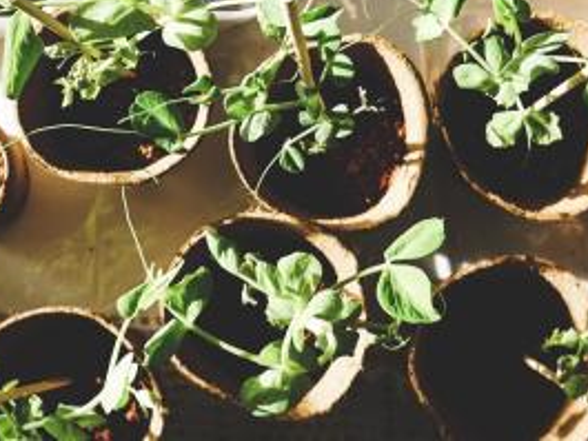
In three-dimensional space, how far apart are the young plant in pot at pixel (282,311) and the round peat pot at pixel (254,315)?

That's roughly 0.101 m.

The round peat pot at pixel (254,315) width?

Approximately 0.081 m.

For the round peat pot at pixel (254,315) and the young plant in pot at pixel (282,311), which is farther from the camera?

The round peat pot lies farther out.

